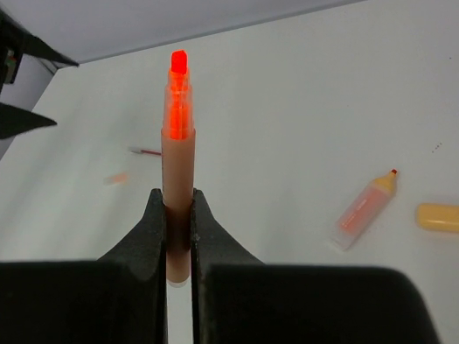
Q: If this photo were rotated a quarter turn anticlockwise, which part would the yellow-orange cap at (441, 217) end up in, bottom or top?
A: Top.
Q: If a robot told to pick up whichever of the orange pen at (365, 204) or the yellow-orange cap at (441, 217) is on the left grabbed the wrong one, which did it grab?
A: The yellow-orange cap.
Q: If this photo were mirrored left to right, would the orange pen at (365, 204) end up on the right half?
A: No.
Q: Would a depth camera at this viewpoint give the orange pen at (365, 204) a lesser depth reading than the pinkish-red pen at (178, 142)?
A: No.
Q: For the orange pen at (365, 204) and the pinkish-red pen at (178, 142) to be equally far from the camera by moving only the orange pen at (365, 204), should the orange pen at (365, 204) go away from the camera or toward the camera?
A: Toward the camera.
